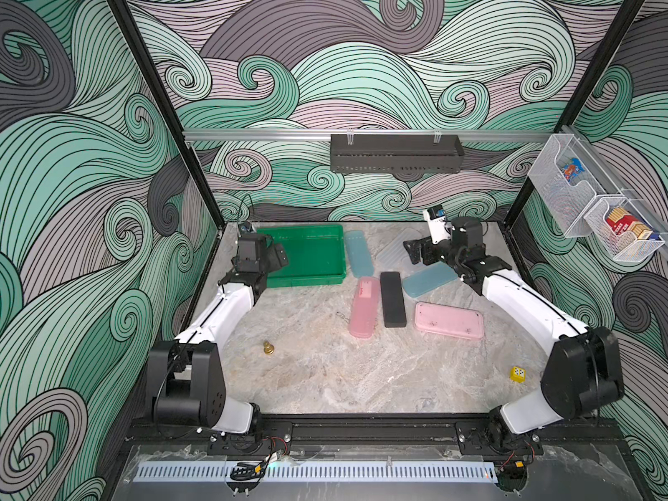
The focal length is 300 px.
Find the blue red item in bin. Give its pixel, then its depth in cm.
(569, 170), 85.7 cm
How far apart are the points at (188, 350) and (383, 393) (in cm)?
54.7
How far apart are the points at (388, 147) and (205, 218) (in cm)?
73.9
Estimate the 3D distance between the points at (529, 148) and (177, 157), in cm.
116.5
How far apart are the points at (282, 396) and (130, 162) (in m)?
0.724
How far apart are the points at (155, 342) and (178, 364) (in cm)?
50.4
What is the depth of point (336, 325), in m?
0.951
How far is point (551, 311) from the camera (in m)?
0.500
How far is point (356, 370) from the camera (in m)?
0.861
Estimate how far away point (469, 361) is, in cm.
87.9
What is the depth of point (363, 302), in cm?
100.7
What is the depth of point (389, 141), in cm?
96.7
